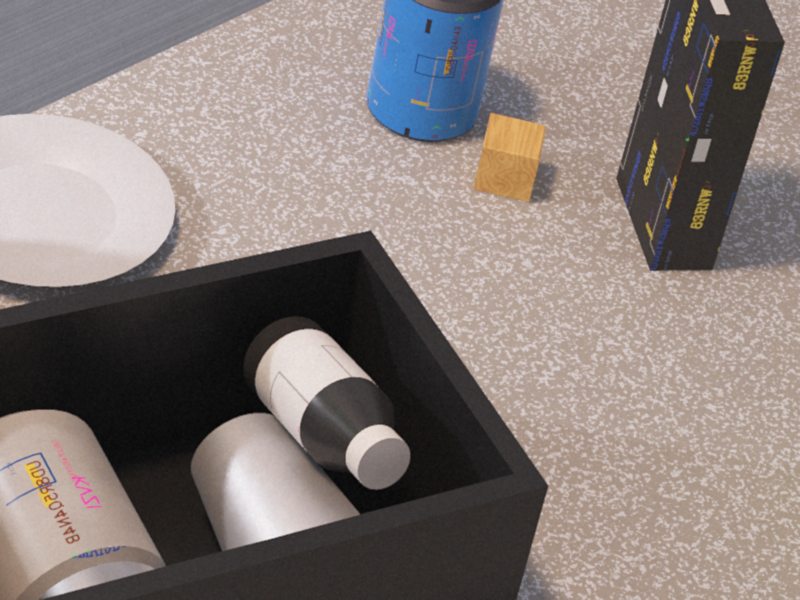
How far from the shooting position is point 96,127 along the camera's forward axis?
5.266ft

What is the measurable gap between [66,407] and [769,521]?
40.1 centimetres

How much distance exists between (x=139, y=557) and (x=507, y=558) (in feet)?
0.62

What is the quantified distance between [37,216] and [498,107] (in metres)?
0.33

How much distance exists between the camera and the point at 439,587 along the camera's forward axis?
130.4cm

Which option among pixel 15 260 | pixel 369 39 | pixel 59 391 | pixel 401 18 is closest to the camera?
pixel 59 391

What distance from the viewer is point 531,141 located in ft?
5.34

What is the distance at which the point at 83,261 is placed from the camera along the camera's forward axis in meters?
1.52

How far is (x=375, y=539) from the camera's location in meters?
1.25

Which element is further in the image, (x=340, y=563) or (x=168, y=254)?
(x=168, y=254)

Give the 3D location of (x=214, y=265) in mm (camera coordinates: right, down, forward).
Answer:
(-98, -18, 1370)

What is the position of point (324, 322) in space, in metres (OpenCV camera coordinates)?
(-0.041, 0.012, 1.425)

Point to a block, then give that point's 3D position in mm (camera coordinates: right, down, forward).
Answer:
(510, 157), at (69, -89, 1620)

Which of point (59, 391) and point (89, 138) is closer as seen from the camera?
point (59, 391)

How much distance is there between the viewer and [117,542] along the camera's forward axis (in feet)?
4.12

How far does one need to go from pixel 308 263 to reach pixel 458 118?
0.997 ft

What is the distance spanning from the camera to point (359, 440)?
1.31 metres

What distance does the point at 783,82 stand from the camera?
70.12 inches
